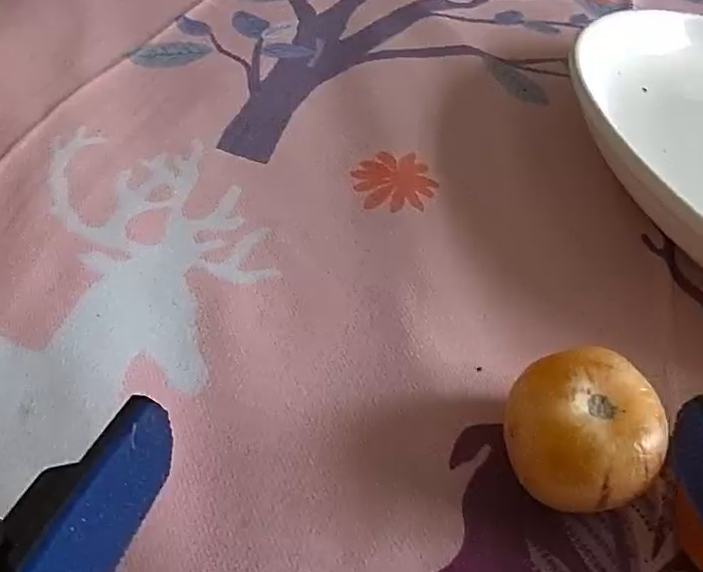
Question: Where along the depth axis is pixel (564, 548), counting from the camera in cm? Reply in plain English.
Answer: 14.1 cm from the camera.

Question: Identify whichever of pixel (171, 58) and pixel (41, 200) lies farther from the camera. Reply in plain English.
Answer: I think pixel (171, 58).

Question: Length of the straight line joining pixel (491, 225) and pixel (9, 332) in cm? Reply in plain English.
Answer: roughly 16.7 cm

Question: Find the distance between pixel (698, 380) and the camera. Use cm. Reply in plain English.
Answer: 17.4 cm, roughly.

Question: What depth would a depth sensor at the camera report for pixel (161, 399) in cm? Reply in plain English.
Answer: It's 16.4 cm away.

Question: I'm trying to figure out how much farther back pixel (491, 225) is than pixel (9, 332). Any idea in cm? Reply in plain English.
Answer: Approximately 4.5 cm.

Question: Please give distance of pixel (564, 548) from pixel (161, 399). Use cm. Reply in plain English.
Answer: Looks like 11.3 cm.

